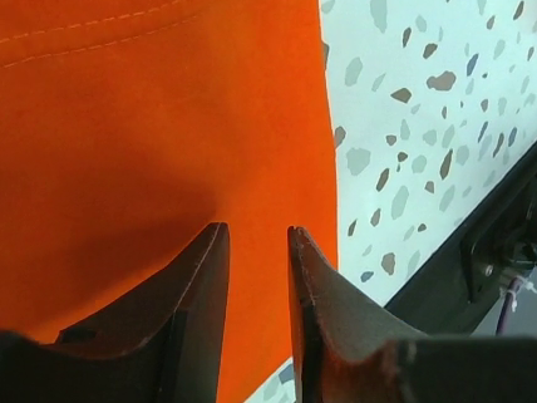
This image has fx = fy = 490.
1. Please report the left/right offset of the orange cloth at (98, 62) from the gripper. Measure in millimeters.
39 millimeters to the left.
2. Is the gripper going to be short of the orange cloth even after moving 9.6 millimeters in the direction it points?
Yes.
